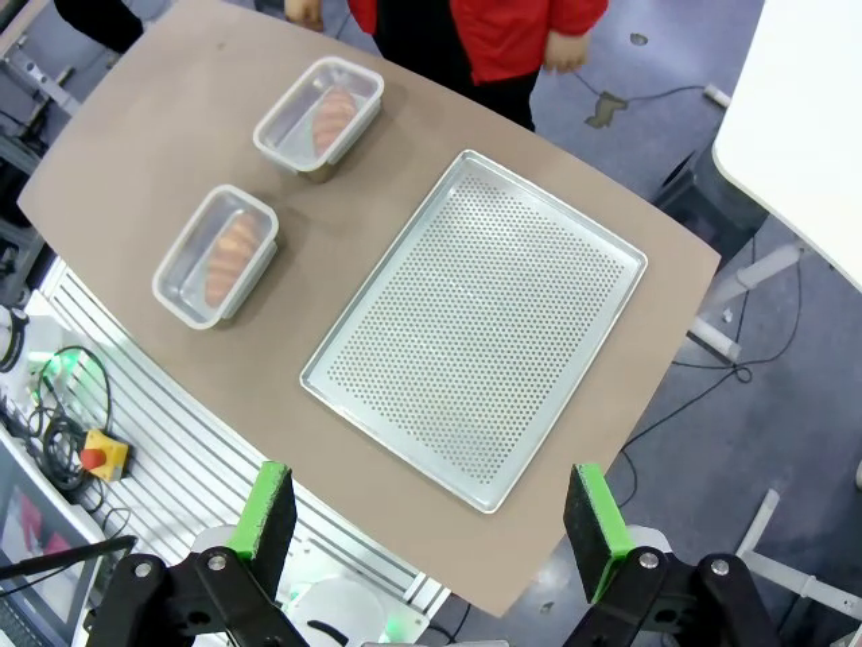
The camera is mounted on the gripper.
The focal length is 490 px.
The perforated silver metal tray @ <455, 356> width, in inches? 12.1 in
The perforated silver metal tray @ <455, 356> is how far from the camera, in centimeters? 62.7 cm
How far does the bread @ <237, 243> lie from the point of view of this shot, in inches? 24.9 in
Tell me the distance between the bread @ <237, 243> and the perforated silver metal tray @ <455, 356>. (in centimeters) 33.9 cm
